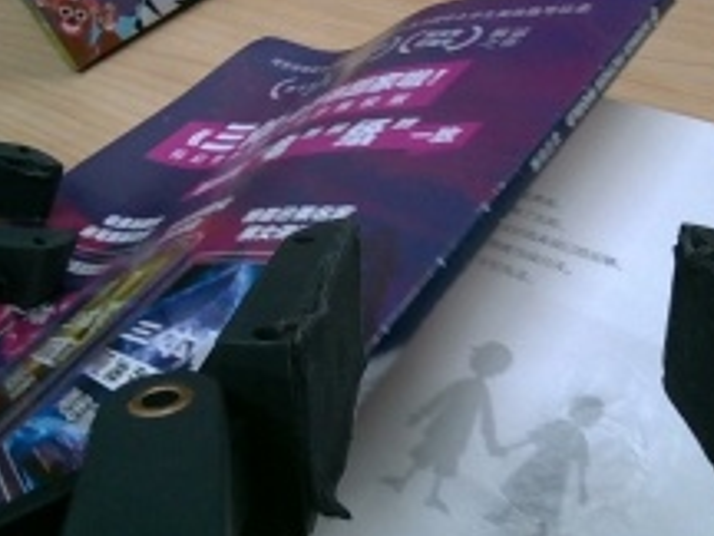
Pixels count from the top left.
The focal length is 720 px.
<question>Find the depth of the surface at [114, 282]. Use mm. Reply in plain English.</question>
<answer>It's 203 mm away.</answer>
<question>How far back from the lens is the white page seen at [613, 494] (mm)? Reply in plain English.</question>
<answer>Estimated at 129 mm.</answer>
<question>camera to the surface at [226, 266] longer than camera to the surface at [11, 127]? Answer yes or no.</question>
<answer>no</answer>
<question>Compute the depth of the surface at [8, 34] in camera coordinates. Use mm. Reply in plain English.</question>
<answer>354 mm, roughly.</answer>
<question>Could you estimate how far the surface at [560, 160] is from the camera (mm)? Reply in plain English.</question>
<answer>I'd say 188 mm.</answer>
